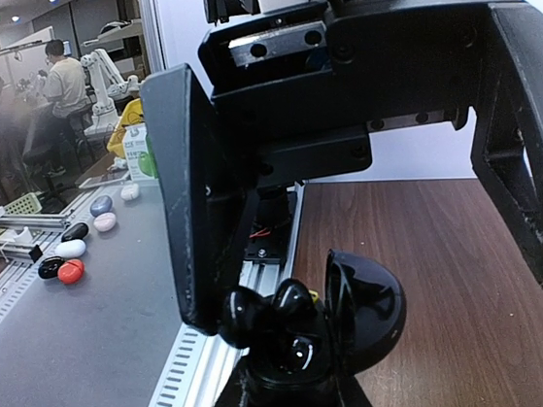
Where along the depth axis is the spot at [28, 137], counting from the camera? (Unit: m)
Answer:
2.611 metres
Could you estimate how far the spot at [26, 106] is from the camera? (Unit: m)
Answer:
2.489 metres
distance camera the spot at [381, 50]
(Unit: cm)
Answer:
8.9 centimetres
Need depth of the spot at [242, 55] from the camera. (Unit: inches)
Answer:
4.3 inches
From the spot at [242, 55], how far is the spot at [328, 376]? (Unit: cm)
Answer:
10.2 centimetres
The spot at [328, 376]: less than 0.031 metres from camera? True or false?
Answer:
false
